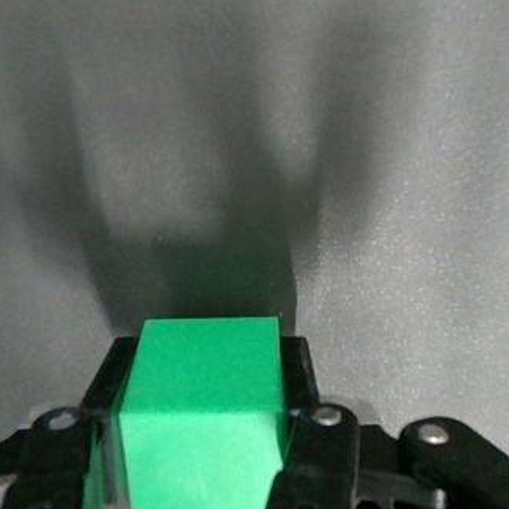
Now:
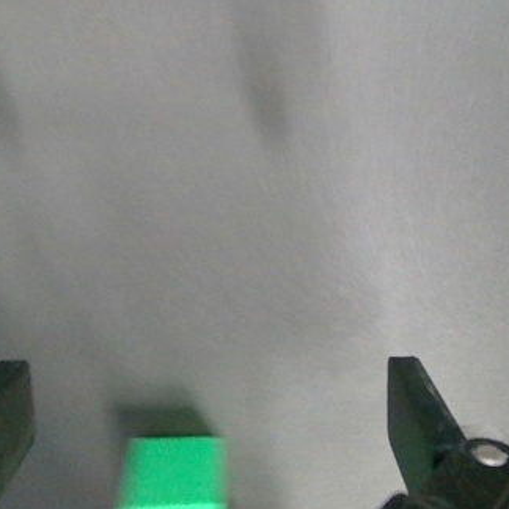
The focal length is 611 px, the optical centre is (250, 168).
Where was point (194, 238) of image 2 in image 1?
[315, 48]
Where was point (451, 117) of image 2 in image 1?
out of view
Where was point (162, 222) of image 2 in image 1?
[269, 9]
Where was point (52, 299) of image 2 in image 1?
[54, 115]
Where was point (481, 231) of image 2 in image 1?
out of view
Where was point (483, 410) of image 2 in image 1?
out of view
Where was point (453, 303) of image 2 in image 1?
out of view
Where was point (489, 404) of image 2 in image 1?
out of view
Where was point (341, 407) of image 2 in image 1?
[464, 361]
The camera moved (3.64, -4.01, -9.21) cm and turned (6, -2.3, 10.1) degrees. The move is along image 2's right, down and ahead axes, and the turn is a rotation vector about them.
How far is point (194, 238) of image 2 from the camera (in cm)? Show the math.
Match in image 1: (315, 48)
Lens distortion: small
Without the rotation = (315, 48) rotated by (-6, 2.3, -10.1) degrees = (322, 101)
Shift in y = 101 - 238 = -137 px
Pixels from centre = 101 - 168 = -67 px
Depth = (focal length × move down - pixels from centre × move ahead) / shift = (611 × (-4.01) - (-67) × (-9.21)) / (-137) = (-2450.11 - 617.07) / (-137) = -3067.18 / (-137) = 22.4 cm
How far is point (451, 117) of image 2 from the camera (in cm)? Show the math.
Match in image 1: out of view, so can't triangulate
Estimated depth ≈ 20.9 cm
